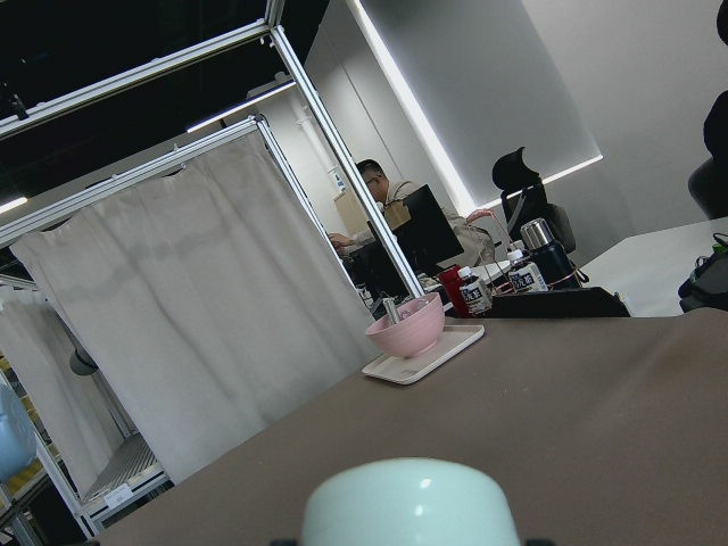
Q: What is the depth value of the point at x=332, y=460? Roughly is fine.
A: It's 86 centimetres away.
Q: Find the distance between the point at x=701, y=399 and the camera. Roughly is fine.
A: Close to 51 centimetres.
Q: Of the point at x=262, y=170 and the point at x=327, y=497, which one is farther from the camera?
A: I think the point at x=262, y=170.
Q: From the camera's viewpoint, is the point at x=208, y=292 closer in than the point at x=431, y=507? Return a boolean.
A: false
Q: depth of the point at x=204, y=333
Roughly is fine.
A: The camera is 184 centimetres from the point at x=204, y=333.
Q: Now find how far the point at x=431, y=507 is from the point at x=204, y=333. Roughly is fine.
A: Close to 182 centimetres.
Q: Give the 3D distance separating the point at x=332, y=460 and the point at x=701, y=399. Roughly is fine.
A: I get 55 centimetres.
